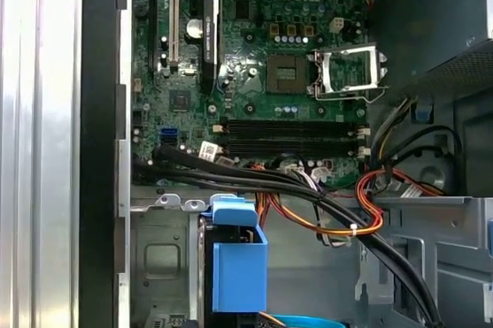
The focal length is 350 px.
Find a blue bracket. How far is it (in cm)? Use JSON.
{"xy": [240, 262], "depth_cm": 12.6}
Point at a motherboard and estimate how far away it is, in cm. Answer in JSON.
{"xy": [236, 79], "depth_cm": 35.8}
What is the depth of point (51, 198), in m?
0.356
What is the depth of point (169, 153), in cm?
29.2
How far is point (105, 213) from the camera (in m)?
0.192
